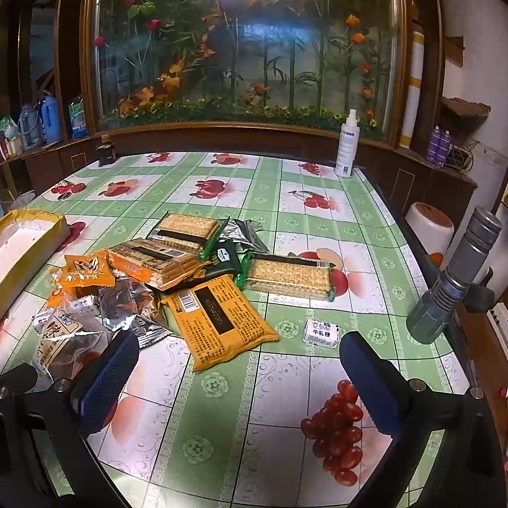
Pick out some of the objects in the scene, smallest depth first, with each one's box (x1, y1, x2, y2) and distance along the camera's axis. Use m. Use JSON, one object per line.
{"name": "clear plastic wrapper", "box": [33, 299, 114, 381], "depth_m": 0.170}
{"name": "yellow snack packet", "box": [161, 274, 279, 372], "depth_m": 0.211}
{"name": "clear plastic wrapper", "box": [31, 295, 100, 334], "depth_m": 0.220}
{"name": "clear plastic wrapper", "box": [99, 270, 167, 331], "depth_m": 0.228}
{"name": "clear plastic wrapper", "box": [108, 238, 204, 291], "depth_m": 0.233}
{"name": "small orange snack packet", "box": [57, 250, 115, 289], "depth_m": 0.258}
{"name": "clear plastic wrapper", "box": [236, 252, 335, 301], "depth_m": 0.259}
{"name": "clear plastic wrapper", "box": [147, 213, 228, 259], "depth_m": 0.280}
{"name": "clear plastic wrapper", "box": [219, 218, 269, 253], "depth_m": 0.310}
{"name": "white spray bottle", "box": [335, 109, 360, 178], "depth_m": 0.475}
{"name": "purple bottle", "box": [424, 126, 442, 163], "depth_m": 0.964}
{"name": "blue thermos", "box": [41, 92, 63, 144], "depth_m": 1.099}

